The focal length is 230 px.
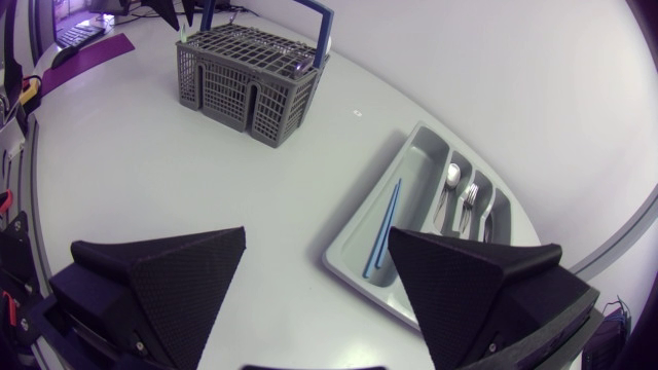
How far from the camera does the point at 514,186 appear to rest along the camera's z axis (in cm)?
55.2

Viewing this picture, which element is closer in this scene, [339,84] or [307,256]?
[307,256]

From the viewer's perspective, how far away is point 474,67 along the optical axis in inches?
19.27

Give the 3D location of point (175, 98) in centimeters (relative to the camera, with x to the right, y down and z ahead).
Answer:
(-26.8, -14.0, 36.0)

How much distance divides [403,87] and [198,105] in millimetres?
581

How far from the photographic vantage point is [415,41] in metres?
0.56

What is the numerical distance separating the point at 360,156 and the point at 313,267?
0.708 ft

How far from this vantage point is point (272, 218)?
278 mm

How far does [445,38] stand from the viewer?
0.50m

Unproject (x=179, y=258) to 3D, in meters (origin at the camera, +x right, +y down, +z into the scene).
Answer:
(-0.039, 0.024, 0.053)

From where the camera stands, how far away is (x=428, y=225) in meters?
0.28

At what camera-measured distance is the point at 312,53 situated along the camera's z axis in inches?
13.42

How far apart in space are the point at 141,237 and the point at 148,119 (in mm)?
213

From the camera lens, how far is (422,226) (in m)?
0.28

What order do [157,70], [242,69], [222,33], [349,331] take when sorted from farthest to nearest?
[157,70] → [222,33] → [242,69] → [349,331]

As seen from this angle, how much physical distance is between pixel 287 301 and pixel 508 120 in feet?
2.27

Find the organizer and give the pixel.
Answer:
(355, 231)

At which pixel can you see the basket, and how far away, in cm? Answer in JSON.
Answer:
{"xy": [248, 76], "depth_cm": 27.4}

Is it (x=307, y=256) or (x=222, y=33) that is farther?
(x=222, y=33)
